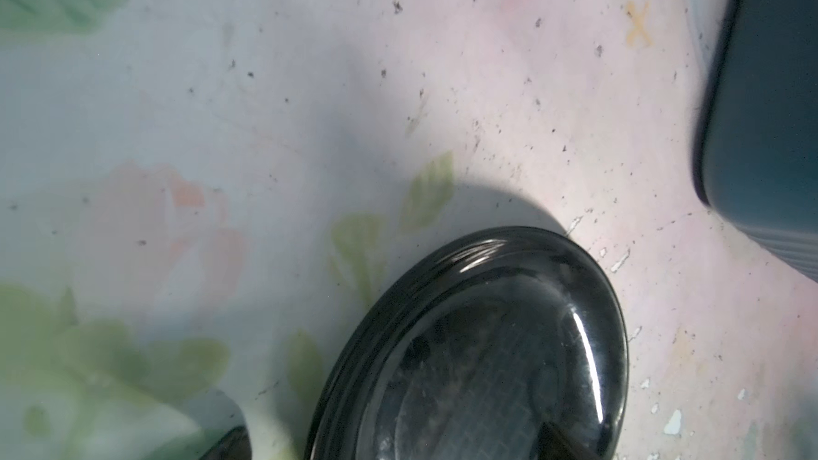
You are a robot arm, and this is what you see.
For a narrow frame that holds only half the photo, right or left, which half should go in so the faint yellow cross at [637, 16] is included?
right
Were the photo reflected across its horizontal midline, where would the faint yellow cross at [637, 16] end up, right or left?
right
